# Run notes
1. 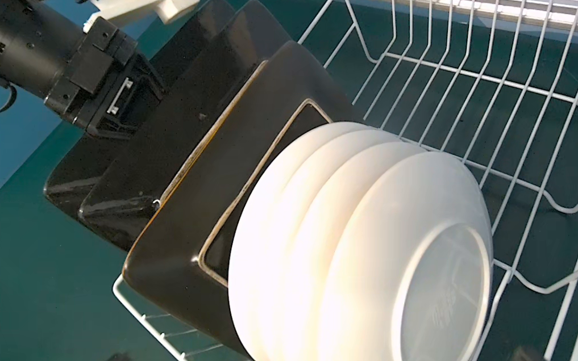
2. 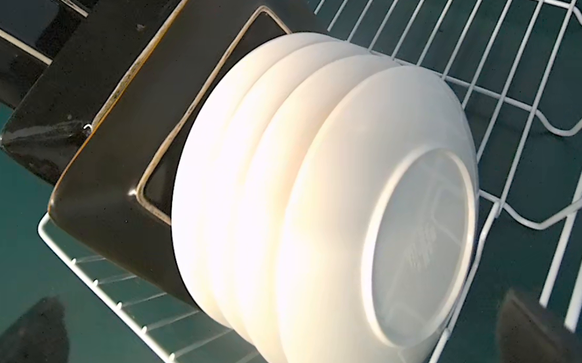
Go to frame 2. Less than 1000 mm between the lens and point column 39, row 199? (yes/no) yes
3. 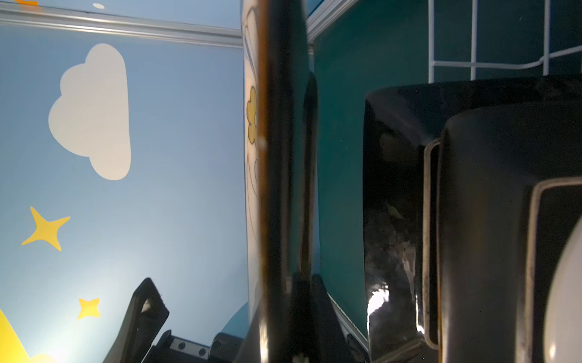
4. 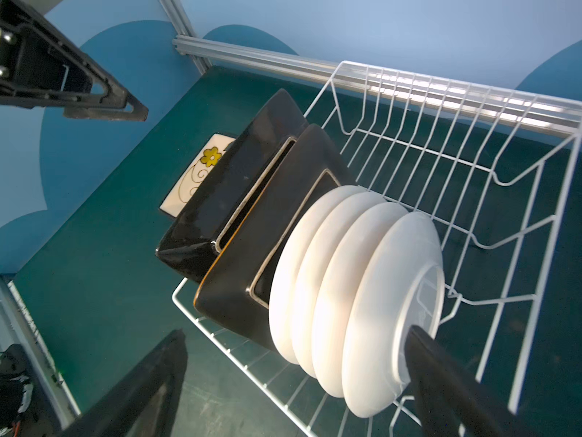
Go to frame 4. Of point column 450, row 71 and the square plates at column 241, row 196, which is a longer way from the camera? point column 450, row 71
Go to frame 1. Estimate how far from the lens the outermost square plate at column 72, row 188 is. approx. 295 mm
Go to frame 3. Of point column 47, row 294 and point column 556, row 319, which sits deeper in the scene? point column 47, row 294
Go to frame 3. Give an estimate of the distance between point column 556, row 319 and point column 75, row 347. approx. 886 mm
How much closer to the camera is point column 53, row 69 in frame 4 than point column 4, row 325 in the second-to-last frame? 364 mm
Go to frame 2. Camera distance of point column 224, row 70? approx. 266 mm
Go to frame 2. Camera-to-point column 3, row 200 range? approx. 527 mm
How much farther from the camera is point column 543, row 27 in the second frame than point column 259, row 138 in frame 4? 154 mm
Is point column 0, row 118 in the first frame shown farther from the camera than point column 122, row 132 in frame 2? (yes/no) yes
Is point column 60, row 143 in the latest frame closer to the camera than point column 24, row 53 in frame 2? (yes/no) no
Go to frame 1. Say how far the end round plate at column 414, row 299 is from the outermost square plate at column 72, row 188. approx. 255 mm
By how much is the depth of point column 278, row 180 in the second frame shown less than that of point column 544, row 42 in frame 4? 67 mm
